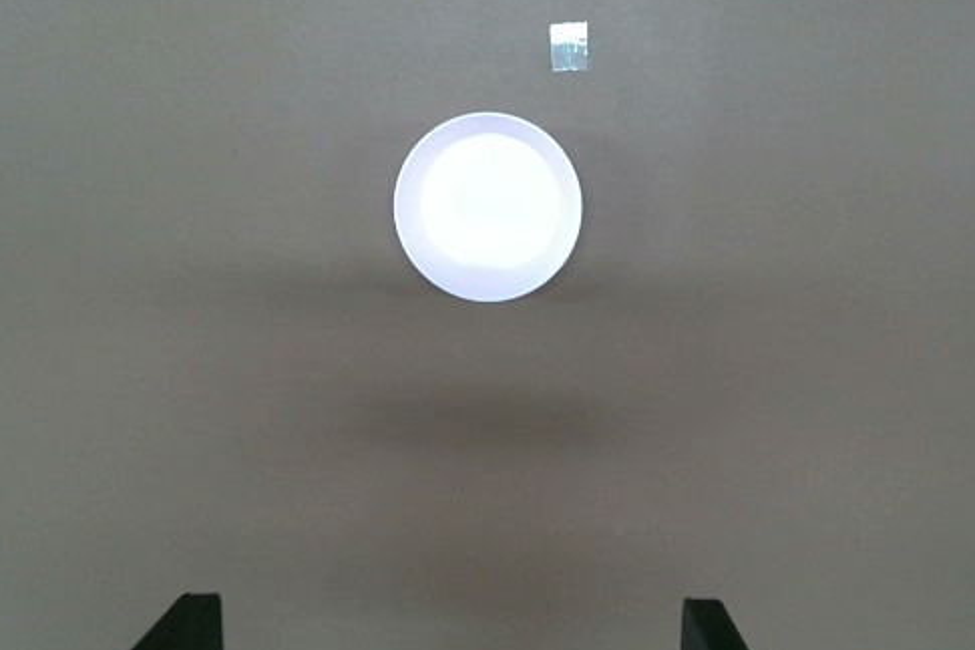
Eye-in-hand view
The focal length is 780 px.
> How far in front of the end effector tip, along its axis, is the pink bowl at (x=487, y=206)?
around 15.2 inches
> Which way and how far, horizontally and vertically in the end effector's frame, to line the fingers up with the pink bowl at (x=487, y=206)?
left 0.1 inches / up 4.2 inches
